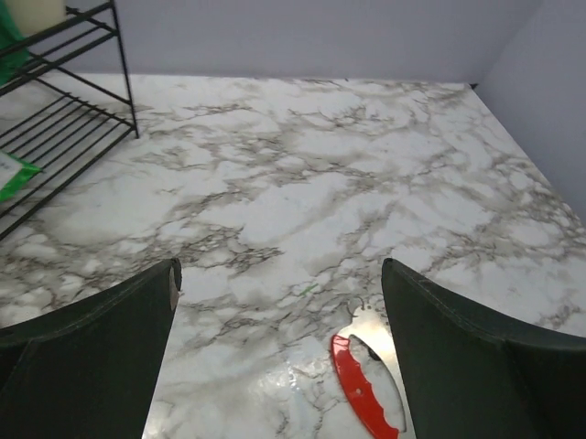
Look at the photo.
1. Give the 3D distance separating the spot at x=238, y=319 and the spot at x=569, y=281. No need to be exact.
~50 cm
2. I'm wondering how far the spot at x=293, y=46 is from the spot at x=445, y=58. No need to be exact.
~34 cm
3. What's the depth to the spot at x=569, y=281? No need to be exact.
~53 cm
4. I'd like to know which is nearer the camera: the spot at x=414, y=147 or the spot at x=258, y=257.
The spot at x=258, y=257
